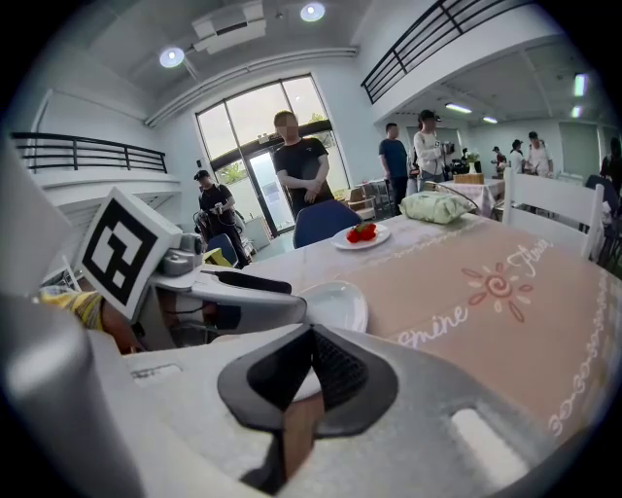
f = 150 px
the spot at (217, 250) distance from viewpoint (feet)	4.1
the spot at (270, 237) vs the spot at (321, 287) nearer camera	spot at (321, 287)
the spot at (366, 180) camera depth (feet)	11.7
